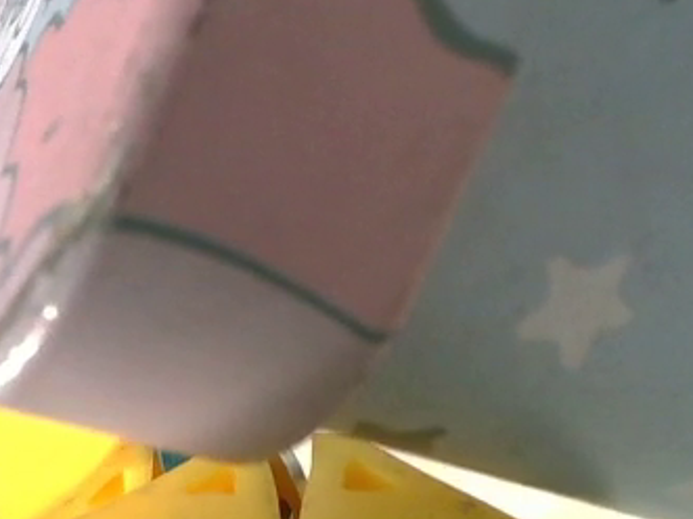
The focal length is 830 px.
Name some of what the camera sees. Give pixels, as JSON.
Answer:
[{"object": "key", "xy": [281, 494]}]

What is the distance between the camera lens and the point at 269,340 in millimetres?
52

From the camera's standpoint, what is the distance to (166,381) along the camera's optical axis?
2.09 inches

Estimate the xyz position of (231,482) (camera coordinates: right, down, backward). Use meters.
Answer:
(-0.011, 0.022, -0.083)

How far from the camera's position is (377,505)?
0.08 meters

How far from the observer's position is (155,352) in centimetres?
5.1

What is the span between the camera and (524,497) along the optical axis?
0.768ft

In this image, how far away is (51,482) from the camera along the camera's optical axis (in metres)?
0.11

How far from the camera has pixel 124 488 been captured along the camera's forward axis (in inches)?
4.20

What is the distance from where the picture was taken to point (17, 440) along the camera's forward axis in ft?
0.36

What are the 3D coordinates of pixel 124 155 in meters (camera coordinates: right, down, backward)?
(-0.012, -0.006, -0.045)
